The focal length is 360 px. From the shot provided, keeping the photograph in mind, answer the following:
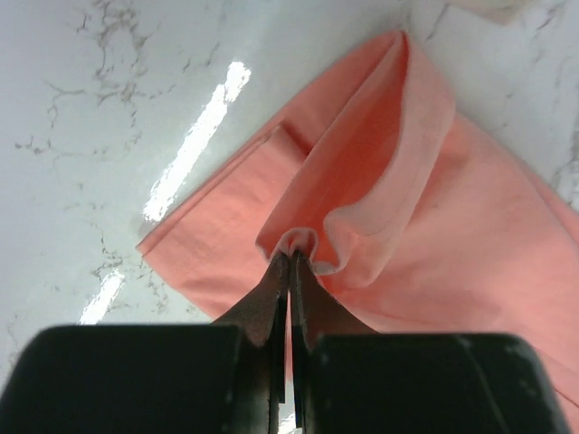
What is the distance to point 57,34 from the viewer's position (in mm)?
174

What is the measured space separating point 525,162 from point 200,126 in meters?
0.180

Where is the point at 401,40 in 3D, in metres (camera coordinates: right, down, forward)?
(0.054, -0.085, 0.170)

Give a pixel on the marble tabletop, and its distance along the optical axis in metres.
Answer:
(97, 117), 0.189 metres

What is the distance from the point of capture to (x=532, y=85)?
0.181 m

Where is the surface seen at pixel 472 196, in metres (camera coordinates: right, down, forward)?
(0.102, -0.011, 0.197)

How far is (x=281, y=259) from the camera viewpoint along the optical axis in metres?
0.132

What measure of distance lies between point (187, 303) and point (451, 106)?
0.641 feet

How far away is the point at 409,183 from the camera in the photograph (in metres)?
0.176

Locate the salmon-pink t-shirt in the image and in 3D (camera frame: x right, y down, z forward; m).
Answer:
(471, 227), at (0.105, 0.006, 0.204)

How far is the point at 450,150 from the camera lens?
187 mm

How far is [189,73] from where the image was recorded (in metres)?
0.180

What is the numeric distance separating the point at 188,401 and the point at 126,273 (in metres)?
0.220

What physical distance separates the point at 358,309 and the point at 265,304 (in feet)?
0.484

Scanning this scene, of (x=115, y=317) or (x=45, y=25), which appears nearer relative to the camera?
(x=45, y=25)

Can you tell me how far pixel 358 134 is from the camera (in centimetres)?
18.4

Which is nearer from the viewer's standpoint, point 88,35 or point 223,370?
point 223,370

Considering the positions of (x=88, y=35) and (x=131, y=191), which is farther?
(x=131, y=191)

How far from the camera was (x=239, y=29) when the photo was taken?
172 mm
